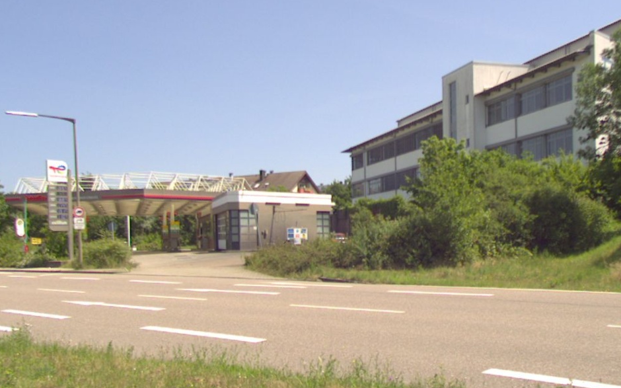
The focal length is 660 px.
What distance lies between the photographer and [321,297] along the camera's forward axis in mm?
17356

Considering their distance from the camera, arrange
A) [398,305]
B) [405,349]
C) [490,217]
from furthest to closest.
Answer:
[490,217] > [398,305] > [405,349]

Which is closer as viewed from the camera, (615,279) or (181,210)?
(615,279)

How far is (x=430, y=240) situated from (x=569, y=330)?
15.1 m

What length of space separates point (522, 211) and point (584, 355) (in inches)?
878

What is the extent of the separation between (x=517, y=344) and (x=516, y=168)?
36.4 metres

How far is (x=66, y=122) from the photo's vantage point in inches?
1537

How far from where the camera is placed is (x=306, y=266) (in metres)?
26.1

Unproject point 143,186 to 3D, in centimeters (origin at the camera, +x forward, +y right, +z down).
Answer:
(6788, -1694, -62)

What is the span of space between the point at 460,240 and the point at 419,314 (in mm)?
13505

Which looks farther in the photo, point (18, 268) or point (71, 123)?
point (18, 268)

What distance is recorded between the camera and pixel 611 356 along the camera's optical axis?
7731 mm

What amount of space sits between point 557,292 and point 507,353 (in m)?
8.94

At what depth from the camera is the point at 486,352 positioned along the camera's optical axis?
8.37 meters

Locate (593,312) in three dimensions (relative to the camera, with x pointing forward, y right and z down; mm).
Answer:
(11637, 5140, 2094)

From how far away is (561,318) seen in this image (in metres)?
11.0

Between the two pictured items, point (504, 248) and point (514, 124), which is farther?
point (514, 124)

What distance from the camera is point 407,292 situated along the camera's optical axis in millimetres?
18053

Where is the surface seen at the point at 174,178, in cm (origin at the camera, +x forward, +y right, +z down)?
(5990, -1214, -123)

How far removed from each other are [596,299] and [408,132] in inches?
2532

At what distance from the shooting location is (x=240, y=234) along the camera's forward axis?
1951 inches

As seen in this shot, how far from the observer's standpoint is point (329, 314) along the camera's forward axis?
13.2m

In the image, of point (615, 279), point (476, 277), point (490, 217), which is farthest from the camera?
point (490, 217)
